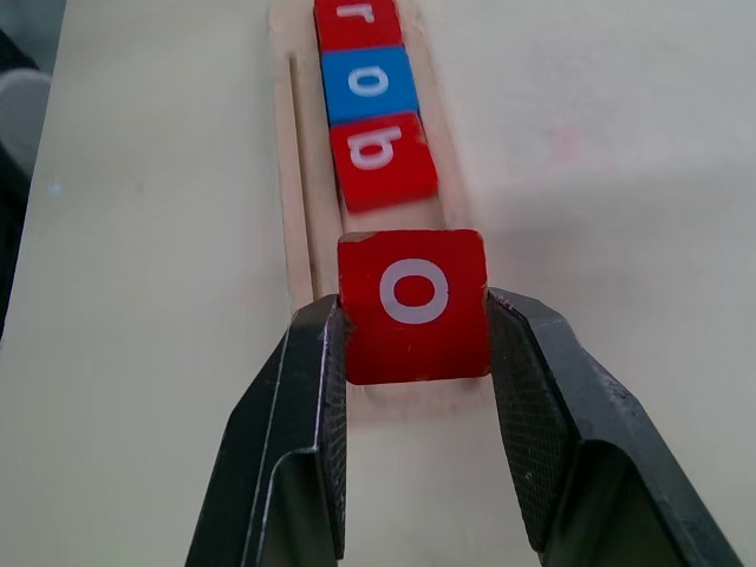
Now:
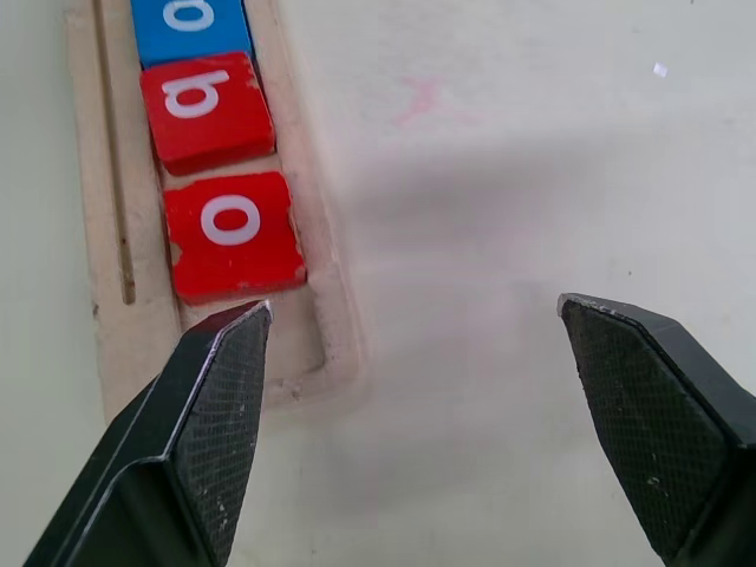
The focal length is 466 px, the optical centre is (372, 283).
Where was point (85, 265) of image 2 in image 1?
[284, 283]
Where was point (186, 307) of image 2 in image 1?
hidden
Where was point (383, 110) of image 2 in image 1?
[528, 159]
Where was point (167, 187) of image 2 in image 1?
[346, 226]
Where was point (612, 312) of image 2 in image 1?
on the gripper
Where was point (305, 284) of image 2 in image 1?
hidden
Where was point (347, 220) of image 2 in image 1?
[496, 256]
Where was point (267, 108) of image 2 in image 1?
[431, 158]
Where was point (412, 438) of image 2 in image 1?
hidden
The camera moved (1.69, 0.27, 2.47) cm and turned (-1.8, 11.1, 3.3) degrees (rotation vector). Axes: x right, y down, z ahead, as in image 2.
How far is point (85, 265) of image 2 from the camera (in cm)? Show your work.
In image 1: (284, 283)
Lens distortion: small
With the camera's turn undone = (284, 283) rotated by (1.8, -11.1, -3.3) degrees = (185, 276)
Shift in x = 185 - 85 = 100 px
Pixels from centre = 185 - 372 = -187 px
Depth = (focal length × move right - pixels from centre × move ahead) / shift = (466 × 1.69 - (-187) × 2.47) / 100 = (787.54 - (-461.89)) / 100 = 1249.43 / 100 = 12.5 cm
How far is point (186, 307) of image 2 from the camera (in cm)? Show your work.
In image 1: hidden, so can't triangulate
Depth ≈ 11.8 cm
